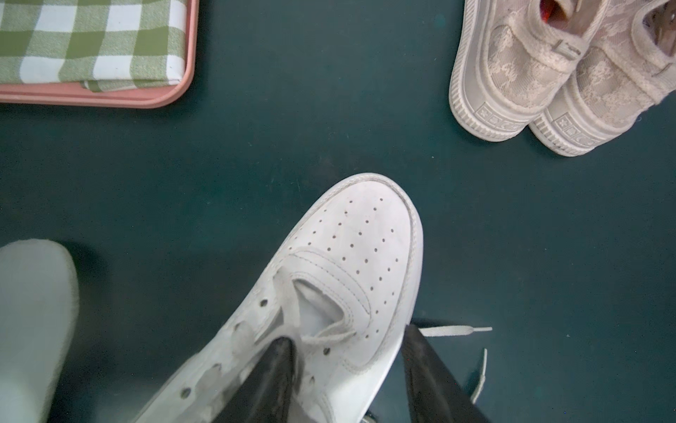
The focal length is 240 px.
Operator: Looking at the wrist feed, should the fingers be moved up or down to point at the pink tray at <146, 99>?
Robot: up
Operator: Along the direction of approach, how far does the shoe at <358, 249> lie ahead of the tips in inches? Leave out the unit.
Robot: 2.4
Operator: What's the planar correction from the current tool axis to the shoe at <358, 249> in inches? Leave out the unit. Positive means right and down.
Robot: 0.4, 0.0
